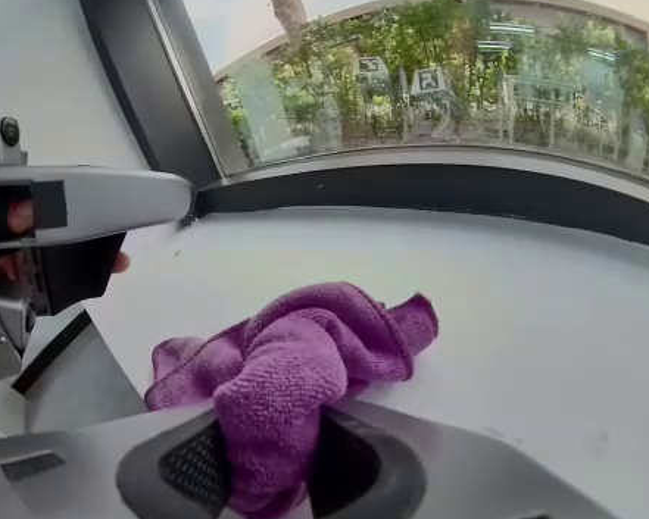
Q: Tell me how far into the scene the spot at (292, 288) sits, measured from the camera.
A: 195 mm.
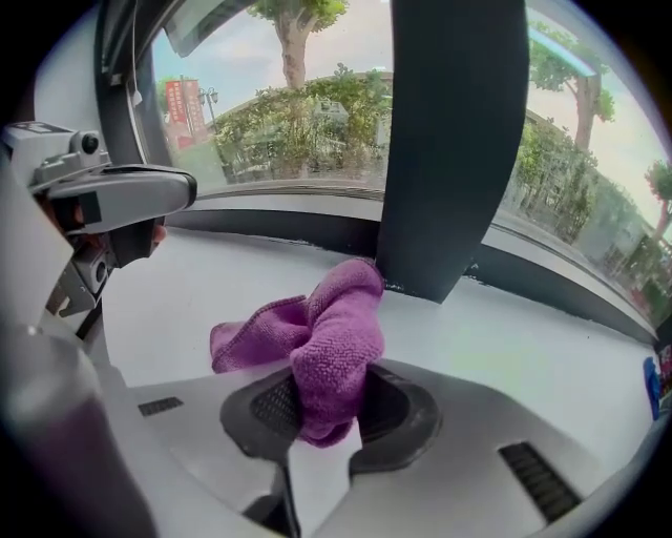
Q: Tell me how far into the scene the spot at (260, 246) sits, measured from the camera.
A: 232 mm.
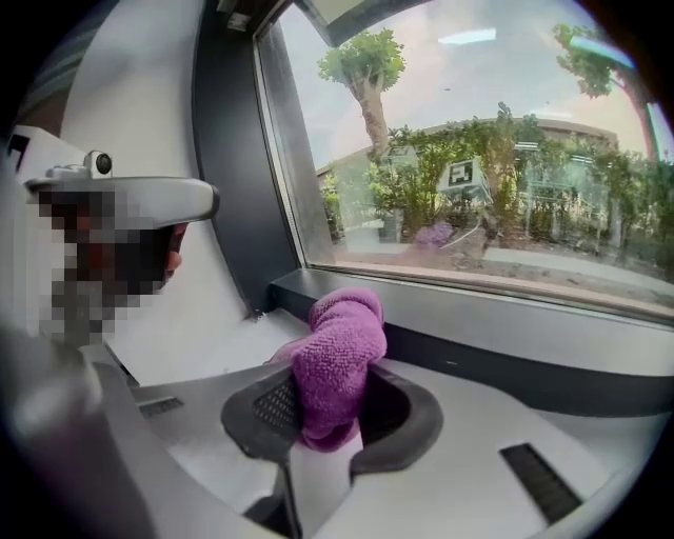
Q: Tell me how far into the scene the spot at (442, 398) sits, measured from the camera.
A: 92 mm.
